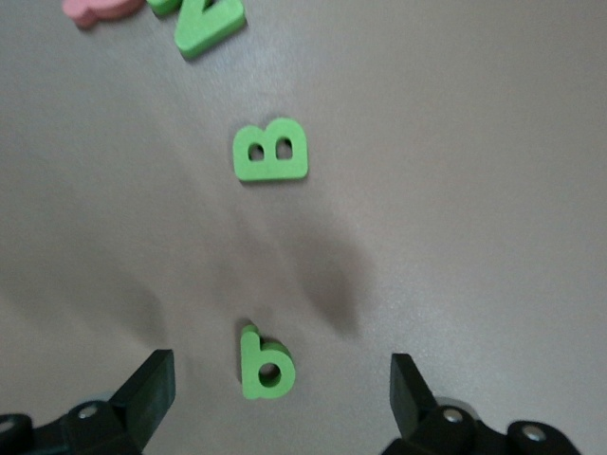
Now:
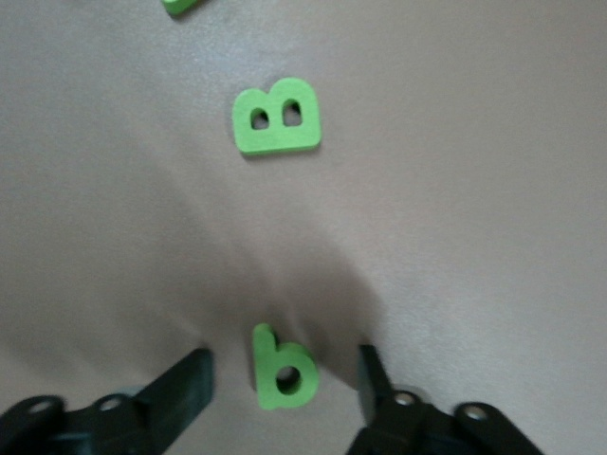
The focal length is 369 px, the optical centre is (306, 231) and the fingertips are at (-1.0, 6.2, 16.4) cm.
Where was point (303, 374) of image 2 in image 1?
[282, 370]
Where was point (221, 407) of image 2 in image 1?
[210, 394]
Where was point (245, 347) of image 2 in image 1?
[233, 343]
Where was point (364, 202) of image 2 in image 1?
[344, 225]
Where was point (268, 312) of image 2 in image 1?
[255, 313]
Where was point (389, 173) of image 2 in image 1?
[367, 202]
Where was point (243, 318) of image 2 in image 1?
[232, 318]
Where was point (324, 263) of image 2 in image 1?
[306, 276]
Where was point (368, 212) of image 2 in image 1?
[347, 234]
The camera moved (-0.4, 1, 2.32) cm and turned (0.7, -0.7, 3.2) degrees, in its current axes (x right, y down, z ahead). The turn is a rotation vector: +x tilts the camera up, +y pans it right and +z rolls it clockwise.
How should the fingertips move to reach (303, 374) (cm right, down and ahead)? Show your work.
Same point in image 1: (282, 370)
Lens distortion: small
With the camera's turn undone = (282, 370) rotated by (-0.7, 0.7, -3.2) degrees = (294, 376)
Parallax in x = 294 - 303 = -9 px, too small to triangulate
Depth by eye ~ 14.3 cm
Right of the camera = (x - centre x) * depth / focal length = (303 - 306) * 14.3 / 369 = -0.1 cm
Down from the camera = (y - centre y) * depth / focal length = (374 - 231) * 14.3 / 369 = 5.5 cm
From the fingertips = (right, down, depth) - fingertips = (-0.1, 5.5, 14.3) - (-1.0, 6.2, 16.4) = (0.9, -0.7, -2.1) cm
Is that point where the fingertips would close? yes
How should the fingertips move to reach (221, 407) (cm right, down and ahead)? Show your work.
Same point in image 1: (210, 394)
Lens distortion: small
With the camera's turn undone = (210, 394) rotated by (-0.7, 0.7, -3.2) degrees = (224, 404)
Parallax in x = 224 - 221 = 3 px, too small to triangulate
Depth by eye ~ 14.9 cm
Right of the camera = (x - centre x) * depth / focal length = (221 - 306) * 14.9 / 369 = -3.4 cm
Down from the camera = (y - centre y) * depth / focal length = (407 - 231) * 14.9 / 369 = 7.1 cm
From the fingertips = (right, down, depth) - fingertips = (-3.4, 7.1, 14.9) - (-1.0, 6.2, 16.4) = (-2.4, 0.9, -1.5) cm
Is that point where the fingertips would close? maybe
